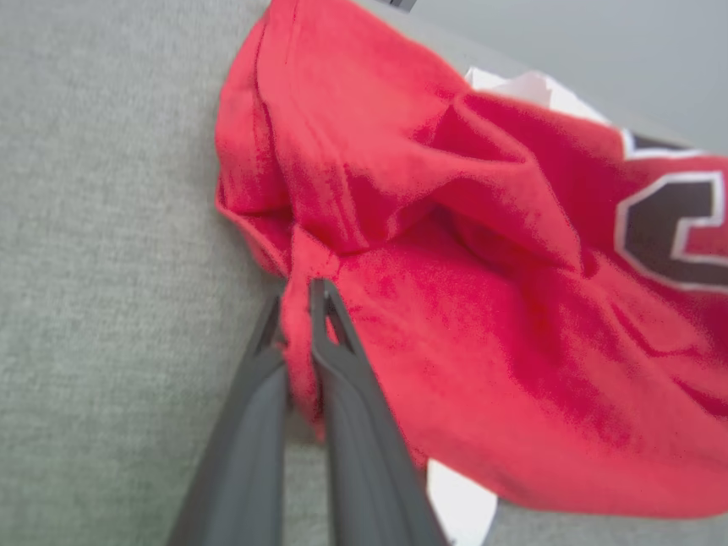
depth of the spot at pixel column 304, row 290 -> The spot at pixel column 304, row 290 lies at roughly 100 millimeters from the camera.
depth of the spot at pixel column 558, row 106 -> The spot at pixel column 558, row 106 lies at roughly 179 millimeters from the camera.
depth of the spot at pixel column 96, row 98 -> The spot at pixel column 96, row 98 lies at roughly 127 millimeters from the camera.
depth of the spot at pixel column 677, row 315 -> The spot at pixel column 677, row 315 lies at roughly 159 millimeters from the camera.
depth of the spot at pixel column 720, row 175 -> The spot at pixel column 720, row 175 lies at roughly 136 millimeters from the camera.
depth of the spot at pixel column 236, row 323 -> The spot at pixel column 236, row 323 lies at roughly 113 millimeters from the camera.
